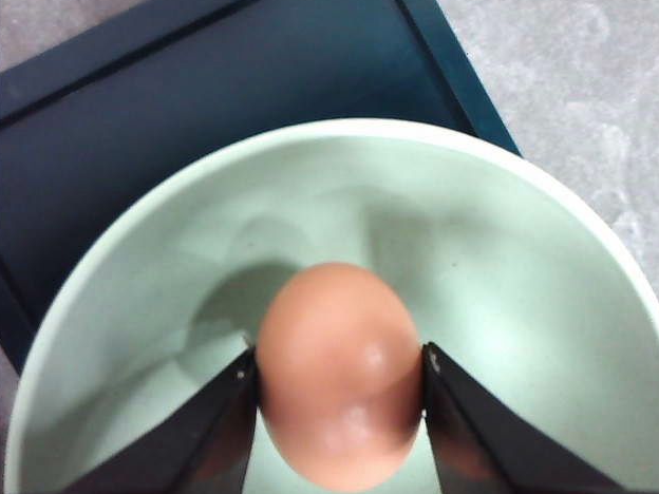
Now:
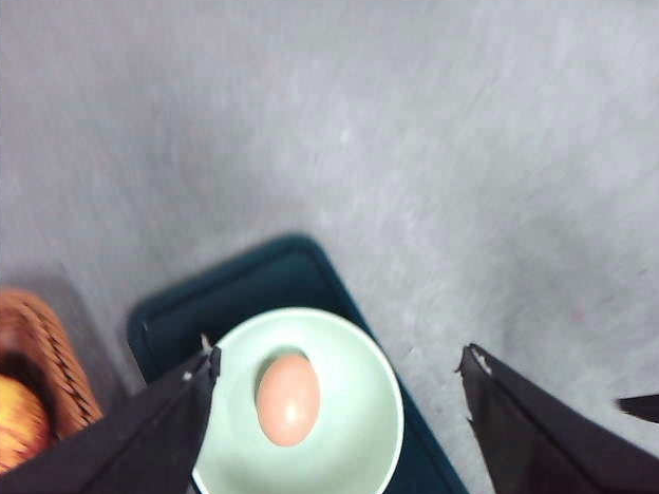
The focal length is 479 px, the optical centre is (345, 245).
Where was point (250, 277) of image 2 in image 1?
[222, 33]
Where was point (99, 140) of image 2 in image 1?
out of view
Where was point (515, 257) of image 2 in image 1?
out of view
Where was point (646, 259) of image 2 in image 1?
out of view
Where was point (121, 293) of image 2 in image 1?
out of view
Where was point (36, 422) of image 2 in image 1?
out of view
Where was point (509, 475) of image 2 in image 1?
on the gripper
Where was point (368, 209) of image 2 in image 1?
out of view
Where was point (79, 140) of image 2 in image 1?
out of view
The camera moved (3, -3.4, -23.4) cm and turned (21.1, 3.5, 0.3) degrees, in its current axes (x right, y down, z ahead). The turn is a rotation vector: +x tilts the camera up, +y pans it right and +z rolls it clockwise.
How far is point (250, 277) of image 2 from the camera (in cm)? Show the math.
In image 1: (222, 33)
Lens distortion: small
With the camera's turn undone = (222, 33) rotated by (-21.1, -3.5, -0.3) degrees = (201, 221)
Disparity in y = 221 − 277 = -56 px
Pixels from centre = 221 − 245 = -24 px
Depth = (focal length × move down − pixels from centre × move ahead) / disparity = (479 × (-3.4) − (-24) × (-23.4)) / (-56) = (-1628.6 − 561.6) / (-56) = -2190.2 / (-56) = 39.1 cm
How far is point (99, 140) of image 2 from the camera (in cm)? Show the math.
In image 1: out of view, so can't triangulate
Depth by eye ≈ 42.3 cm
